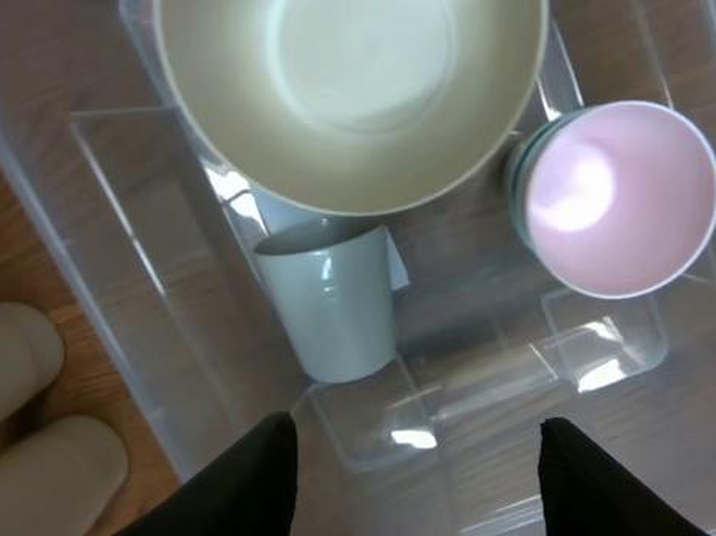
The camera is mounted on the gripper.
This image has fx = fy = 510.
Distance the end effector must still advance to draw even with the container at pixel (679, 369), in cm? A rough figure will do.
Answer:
21
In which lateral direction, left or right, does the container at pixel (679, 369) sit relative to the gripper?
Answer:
right
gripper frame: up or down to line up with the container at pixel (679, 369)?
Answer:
down
